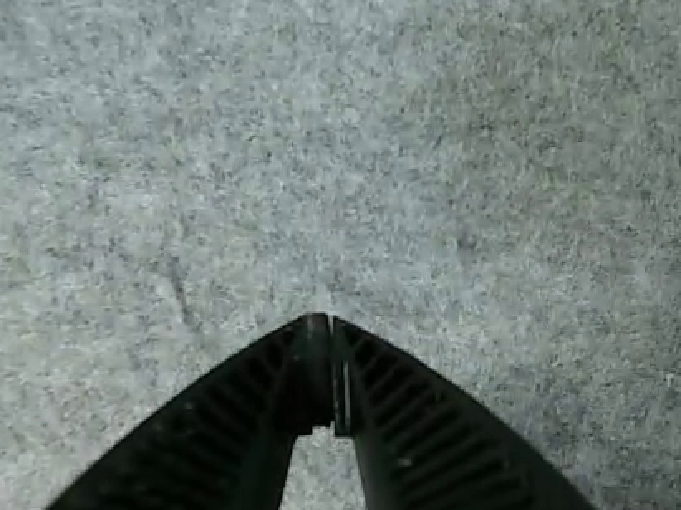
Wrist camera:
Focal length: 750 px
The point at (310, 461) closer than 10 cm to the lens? no
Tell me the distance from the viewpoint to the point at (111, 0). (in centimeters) ~19.4 cm
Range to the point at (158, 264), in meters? ~0.201 m
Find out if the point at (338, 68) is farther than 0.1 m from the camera yes
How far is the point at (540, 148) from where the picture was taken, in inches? ~7.8 in
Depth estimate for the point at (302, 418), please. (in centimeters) ~12.2 cm
